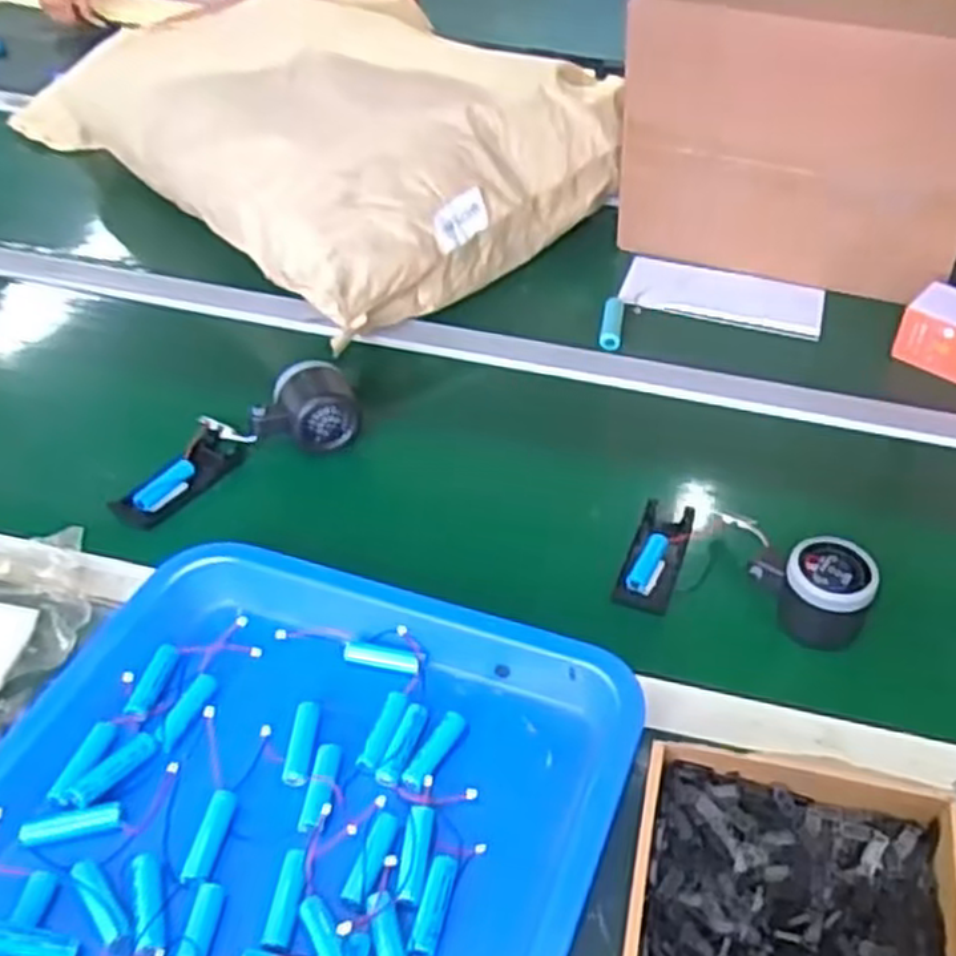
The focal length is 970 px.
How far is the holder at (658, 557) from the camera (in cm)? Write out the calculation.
Edges: (685, 507), (648, 613)
True span ≈ 8.2 cm
Span in pixels = √((685 − 648)² + (613 − 507)²) = 112 px
Depth = focal length × true span / span in pixels = 970 × 8.2 / 112 = 71.0 cm
